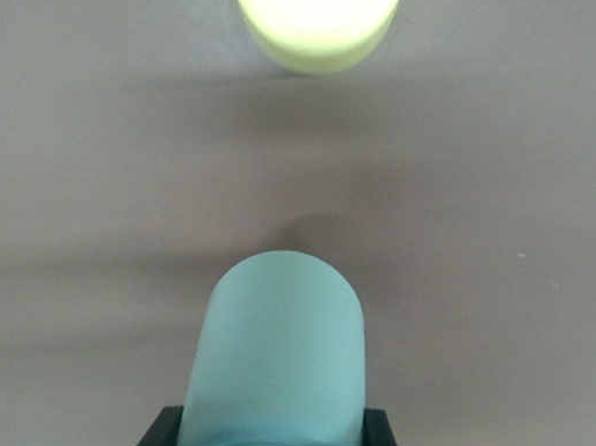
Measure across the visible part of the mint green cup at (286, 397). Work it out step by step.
True size ≈ 5.6 cm
Edges: (187, 395), (364, 399)
Size in pixels = √((364 − 187)² + (399 − 395)²) = 177 px
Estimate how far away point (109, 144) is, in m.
0.238
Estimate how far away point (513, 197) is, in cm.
24.8
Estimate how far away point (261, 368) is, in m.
0.132
